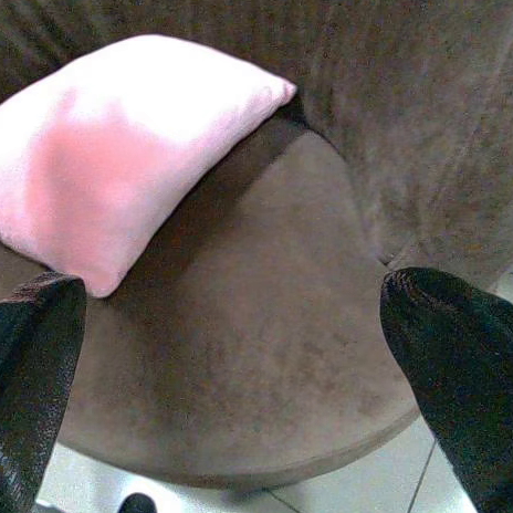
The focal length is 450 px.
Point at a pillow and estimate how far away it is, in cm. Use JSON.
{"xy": [100, 154], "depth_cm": 45.8}
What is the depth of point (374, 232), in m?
0.449
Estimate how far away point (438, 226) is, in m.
0.363
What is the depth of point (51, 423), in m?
0.081
